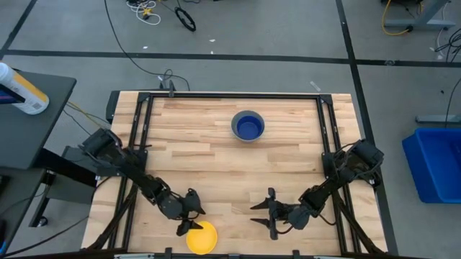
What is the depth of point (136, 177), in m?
0.738
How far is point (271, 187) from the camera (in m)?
0.876
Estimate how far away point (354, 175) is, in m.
0.663
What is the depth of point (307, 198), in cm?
80.5
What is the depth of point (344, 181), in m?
0.679
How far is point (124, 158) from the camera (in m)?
0.682
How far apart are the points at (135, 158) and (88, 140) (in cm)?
28.6
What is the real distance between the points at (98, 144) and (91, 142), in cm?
2.0
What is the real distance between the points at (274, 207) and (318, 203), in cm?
15.0
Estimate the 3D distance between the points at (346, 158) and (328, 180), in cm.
9.3
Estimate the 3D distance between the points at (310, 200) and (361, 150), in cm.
25.6
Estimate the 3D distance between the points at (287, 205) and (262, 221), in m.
0.110
